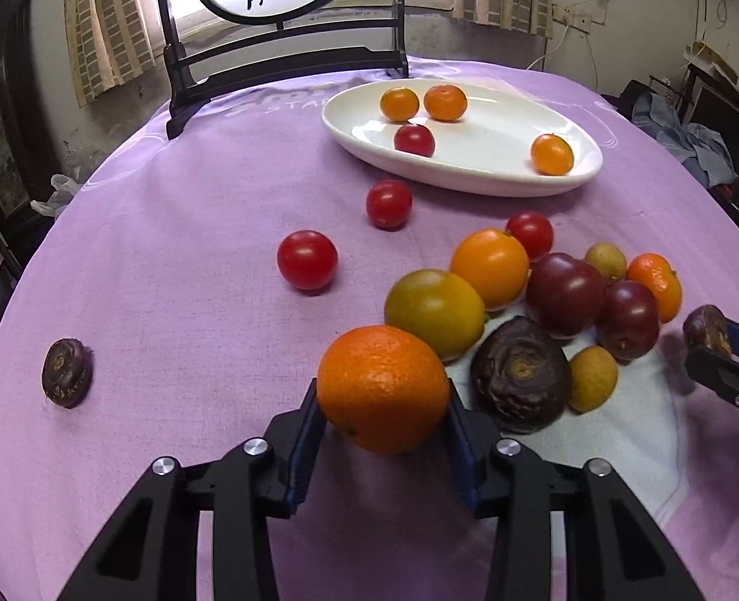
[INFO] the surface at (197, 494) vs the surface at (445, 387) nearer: surface at (197, 494)
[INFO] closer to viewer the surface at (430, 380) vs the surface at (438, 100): surface at (430, 380)
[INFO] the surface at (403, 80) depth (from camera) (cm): 31
